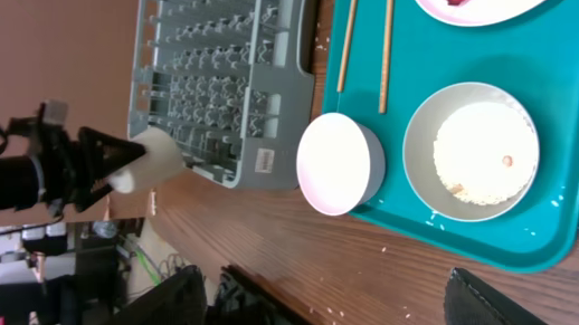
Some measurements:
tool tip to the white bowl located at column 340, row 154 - 36 cm
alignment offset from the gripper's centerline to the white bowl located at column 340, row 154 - 2 cm right, 12 cm down
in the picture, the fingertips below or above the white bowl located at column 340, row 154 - below
